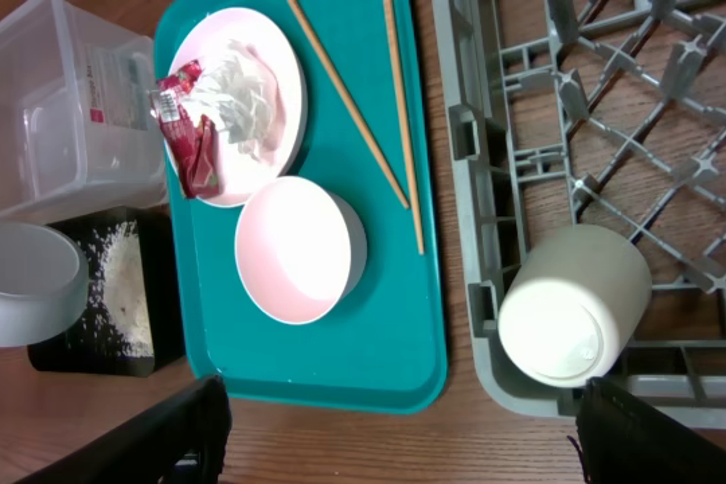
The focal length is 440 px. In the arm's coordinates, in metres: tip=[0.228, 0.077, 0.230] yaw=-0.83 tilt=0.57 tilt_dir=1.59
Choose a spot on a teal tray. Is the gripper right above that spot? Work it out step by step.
Teal tray: pixel (362, 360)
Where the gripper would land: (516, 298)
Error right in the image ≈ -0.155 m
Error up in the image ≈ -0.090 m
Image right, in the arm's axes = (cos(yaw), sin(yaw)) = (cos(-0.83), sin(-0.83)) = (0.675, -0.738)
Image up, in the arm's axes = (-sin(yaw), cos(yaw)) = (0.738, 0.675)
Move = error right * image right + error up * image up = -0.155 * (0.675, -0.738) + (-0.090) * (0.738, 0.675) = (-0.171, 0.054) m
New position = tip + move = (0.228, 0.077) + (-0.171, 0.054) = (0.057, 0.131) m
Length of the move = sqrt((-0.171)^2 + 0.054^2) = 0.179 m
Lined up (within 0.02 m)? 0.179 >= 0.02, so no
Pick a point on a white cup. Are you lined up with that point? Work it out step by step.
White cup: pixel (577, 297)
Where the gripper would land: (516, 298)
Error right in the image ≈ 0.027 m
Error up in the image ≈ 0.003 m
Image right, in the arm's axes = (cos(yaw), sin(yaw)) = (cos(-0.83), sin(-0.83)) = (0.675, -0.738)
Image up, in the arm's axes = (-sin(yaw), cos(yaw)) = (0.738, 0.675)
Move = error right * image right + error up * image up = 0.027 * (0.675, -0.738) + 0.003 * (0.738, 0.675) = (0.020, -0.018) m
New position = tip + move = (0.228, 0.077) + (0.020, -0.018) = (0.248, 0.059) m
Length of the move = sqrt(0.020^2 + (-0.018)^2) = 0.027 m
Lined up (within 0.02 m)? 0.027 >= 0.02, so no
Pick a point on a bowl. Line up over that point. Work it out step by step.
Bowl: pixel (300, 229)
Where the gripper would land: (516, 298)
Error right in the image ≈ -0.212 m
Error up in the image ≈ 0.025 m
Image right, in the arm's axes = (cos(yaw), sin(yaw)) = (cos(-0.83), sin(-0.83)) = (0.675, -0.738)
Image up, in the arm's axes = (-sin(yaw), cos(yaw)) = (0.738, 0.675)
Move = error right * image right + error up * image up = -0.212 * (0.675, -0.738) + 0.025 * (0.738, 0.675) = (-0.125, 0.173) m
New position = tip + move = (0.228, 0.077) + (-0.125, 0.173) = (0.103, 0.250) m
Length of the move = sqrt((-0.125)^2 + 0.173^2) = 0.213 m
Lined up to begin with (within 0.02 m)? 0.213 >= 0.02, so no
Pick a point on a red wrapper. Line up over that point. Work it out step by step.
Red wrapper: pixel (188, 139)
Where the gripper would land: (516, 298)
Error right in the image ≈ -0.342 m
Error up in the image ≈ 0.112 m
Image right, in the arm's axes = (cos(yaw), sin(yaw)) = (cos(-0.83), sin(-0.83)) = (0.675, -0.738)
Image up, in the arm's axes = (-sin(yaw), cos(yaw)) = (0.738, 0.675)
Move = error right * image right + error up * image up = -0.342 * (0.675, -0.738) + 0.112 * (0.738, 0.675) = (-0.148, 0.328) m
New position = tip + move = (0.228, 0.077) + (-0.148, 0.328) = (0.080, 0.405) m
Length of the move = sqrt((-0.148)^2 + 0.328^2) = 0.360 m
Lined up to begin with (within 0.02 m)? 0.360 >= 0.02, so no
